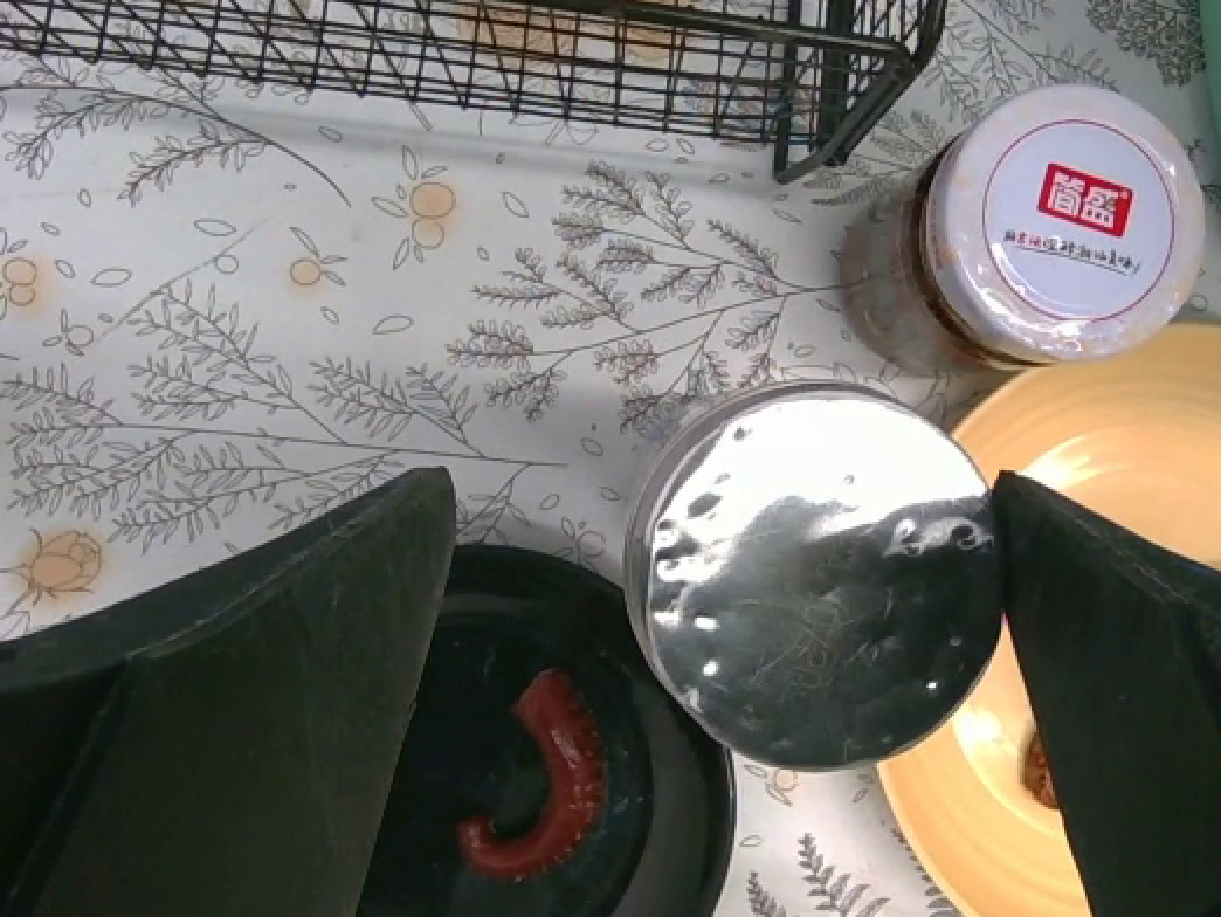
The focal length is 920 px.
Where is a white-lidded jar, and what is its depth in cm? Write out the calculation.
Location: (1046, 237)
Edges: (1009, 102), (1035, 363)
Size in the image = sqrt((1035 - 1009)^2 + (363 - 102)^2) = 262 px
Physical size: about 5.6 cm
Depth = focal length * physical size / size in the image = 920 * 5.6 / 262 = 19.7 cm
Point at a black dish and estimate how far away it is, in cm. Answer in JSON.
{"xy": [522, 611], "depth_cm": 26.2}
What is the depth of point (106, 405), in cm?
26.1
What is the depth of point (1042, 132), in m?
0.197
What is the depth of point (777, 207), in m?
0.287
